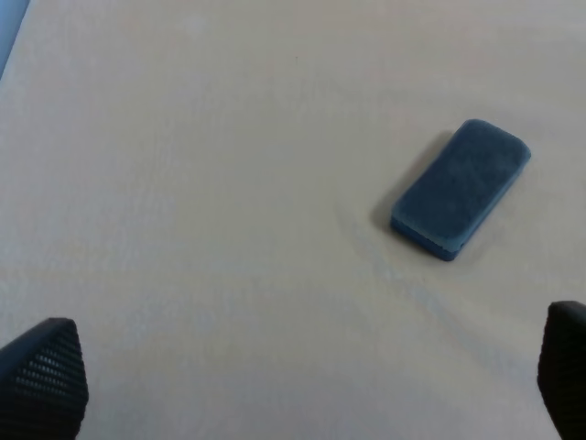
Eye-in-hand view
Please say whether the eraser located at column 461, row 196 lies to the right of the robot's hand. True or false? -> True.
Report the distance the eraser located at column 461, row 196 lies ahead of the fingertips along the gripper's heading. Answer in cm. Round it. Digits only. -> 26
